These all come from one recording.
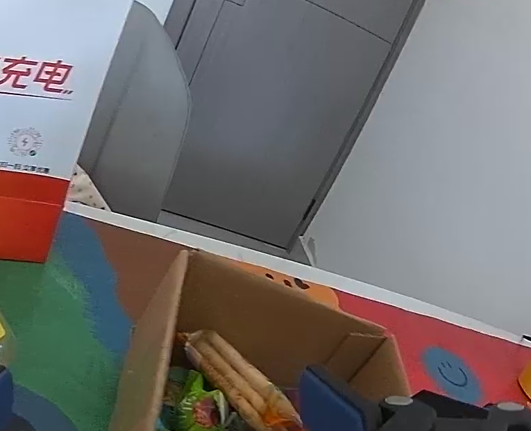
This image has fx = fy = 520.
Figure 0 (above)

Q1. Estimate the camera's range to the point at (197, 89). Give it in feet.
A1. ~6ft

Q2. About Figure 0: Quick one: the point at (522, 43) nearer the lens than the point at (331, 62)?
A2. yes

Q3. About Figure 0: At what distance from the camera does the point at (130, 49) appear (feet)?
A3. ~3ft

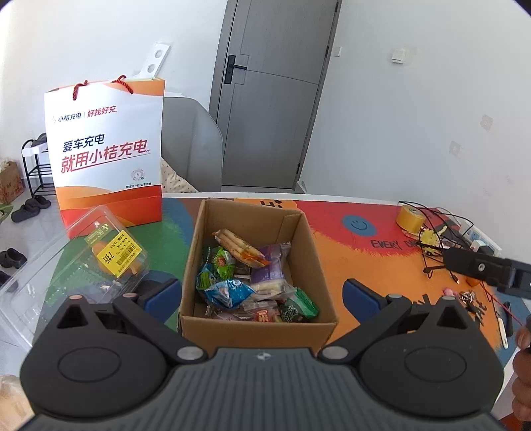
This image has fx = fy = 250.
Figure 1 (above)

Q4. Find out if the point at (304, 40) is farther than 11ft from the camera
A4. no

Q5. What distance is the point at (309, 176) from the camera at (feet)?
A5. ~7ft

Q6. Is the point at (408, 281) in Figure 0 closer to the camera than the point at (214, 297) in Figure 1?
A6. no

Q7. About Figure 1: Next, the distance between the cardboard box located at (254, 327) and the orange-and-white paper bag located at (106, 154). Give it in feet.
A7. ~1ft

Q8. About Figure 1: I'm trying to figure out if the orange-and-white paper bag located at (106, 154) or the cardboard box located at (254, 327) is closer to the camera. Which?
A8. the cardboard box

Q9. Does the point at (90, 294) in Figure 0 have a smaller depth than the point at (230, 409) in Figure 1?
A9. no

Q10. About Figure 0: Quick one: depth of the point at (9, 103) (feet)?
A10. ~1ft

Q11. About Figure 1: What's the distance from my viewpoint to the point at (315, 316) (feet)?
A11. ~1ft

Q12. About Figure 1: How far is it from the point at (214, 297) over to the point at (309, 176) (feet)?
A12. ~6ft

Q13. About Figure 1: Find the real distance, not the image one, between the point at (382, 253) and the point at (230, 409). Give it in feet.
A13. ~2ft

